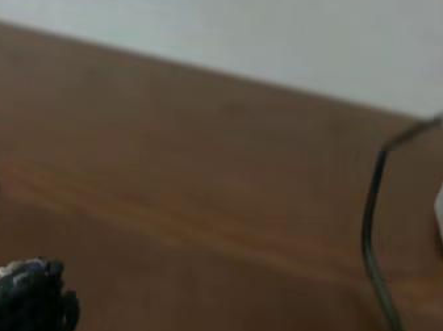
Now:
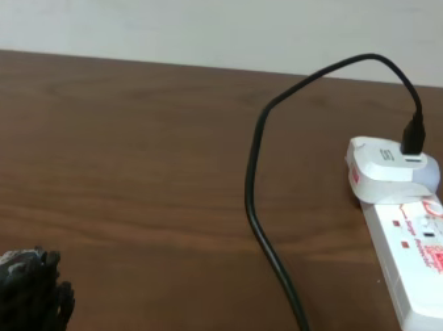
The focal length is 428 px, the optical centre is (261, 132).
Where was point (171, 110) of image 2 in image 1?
[261, 127]
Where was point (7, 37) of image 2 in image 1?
[118, 35]
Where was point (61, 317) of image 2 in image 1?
on the gripper
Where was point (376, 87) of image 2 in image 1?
out of view
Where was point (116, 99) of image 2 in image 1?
[210, 107]
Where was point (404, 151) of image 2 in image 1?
out of view
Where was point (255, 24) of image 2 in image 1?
[352, 53]
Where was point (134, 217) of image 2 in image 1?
[222, 227]
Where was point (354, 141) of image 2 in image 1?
out of view
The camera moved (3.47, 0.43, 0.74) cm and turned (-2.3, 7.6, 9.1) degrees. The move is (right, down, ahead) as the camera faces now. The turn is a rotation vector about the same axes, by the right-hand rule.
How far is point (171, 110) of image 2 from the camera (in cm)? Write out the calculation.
Match in image 1: (261, 127)
Lens distortion: small
Corrected for the turn = (261, 127) rotated by (2.3, -7.6, -9.1) degrees = (202, 114)
Parallax in x = 202 − 171 = 31 px
Pixels from centre = 202 − 261 = -59 px
Depth = (focal length × move right − pixels from centre × move ahead) / parallax = (428 × 3.47 − (-59) × 0.74) / 31 = (1485.16 − (-43.66)) / 31 = 1528.82 / 31 = 49.3 cm
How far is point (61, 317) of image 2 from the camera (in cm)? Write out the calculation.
Match in image 1: it moves with the camera, so can't triangulate
Estimated depth ≈ 9.7 cm
